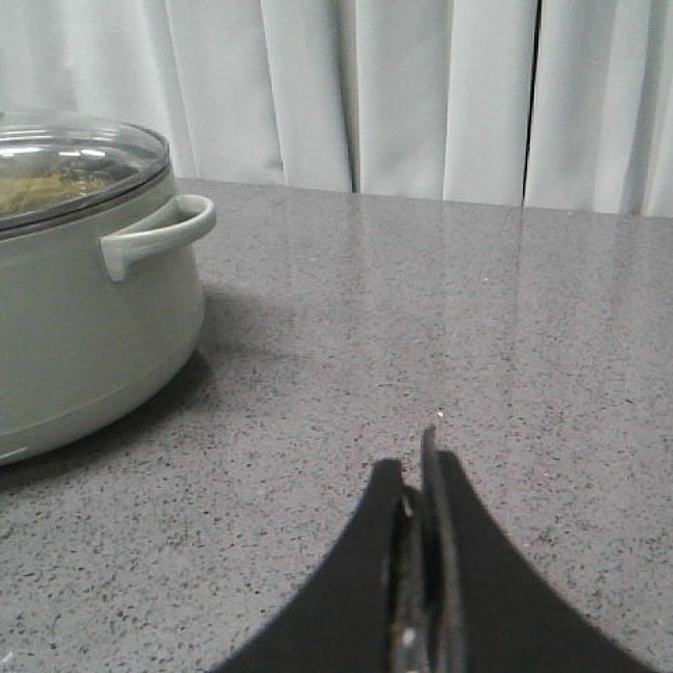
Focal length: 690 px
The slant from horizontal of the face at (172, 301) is 86°.
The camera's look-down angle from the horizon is 29°.
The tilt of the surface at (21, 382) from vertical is 2°.
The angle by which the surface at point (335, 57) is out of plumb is 0°.
